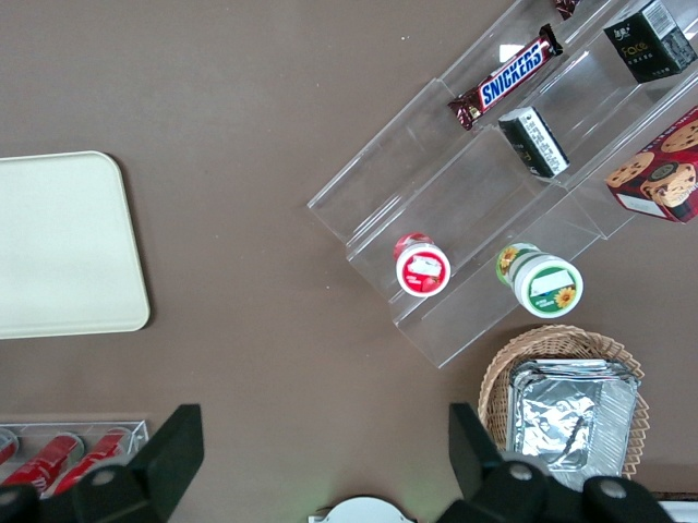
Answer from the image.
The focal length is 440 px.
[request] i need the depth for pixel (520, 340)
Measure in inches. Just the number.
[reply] 23.5
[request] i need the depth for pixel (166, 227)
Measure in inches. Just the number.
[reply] 23.3
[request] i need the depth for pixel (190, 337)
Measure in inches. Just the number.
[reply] 25.0
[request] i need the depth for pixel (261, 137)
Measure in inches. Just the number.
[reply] 21.9
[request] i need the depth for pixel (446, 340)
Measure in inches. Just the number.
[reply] 22.0
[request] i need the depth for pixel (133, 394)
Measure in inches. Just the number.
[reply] 26.1
